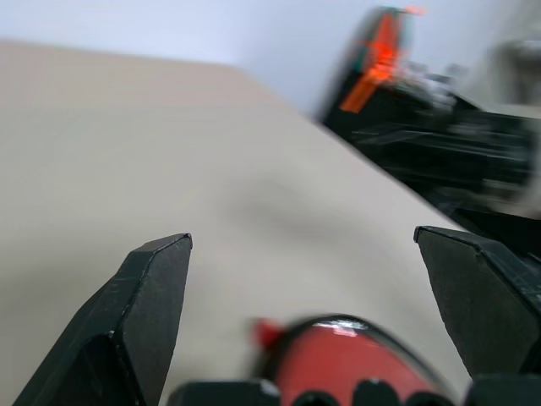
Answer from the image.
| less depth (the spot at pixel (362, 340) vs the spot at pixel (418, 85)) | The spot at pixel (362, 340) |
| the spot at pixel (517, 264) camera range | 7 cm |
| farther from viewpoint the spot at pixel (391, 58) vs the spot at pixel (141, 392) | The spot at pixel (391, 58) |
